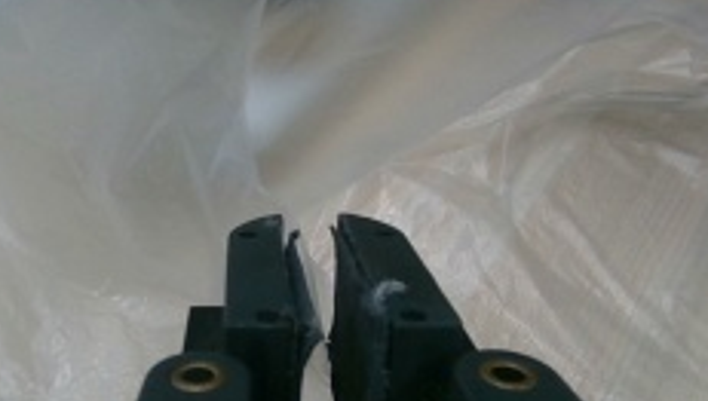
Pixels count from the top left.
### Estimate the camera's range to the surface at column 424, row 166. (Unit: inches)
9.8

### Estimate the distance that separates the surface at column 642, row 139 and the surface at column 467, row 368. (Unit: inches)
8.4

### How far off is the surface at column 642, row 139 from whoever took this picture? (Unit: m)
0.262

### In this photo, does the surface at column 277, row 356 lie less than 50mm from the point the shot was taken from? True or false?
false

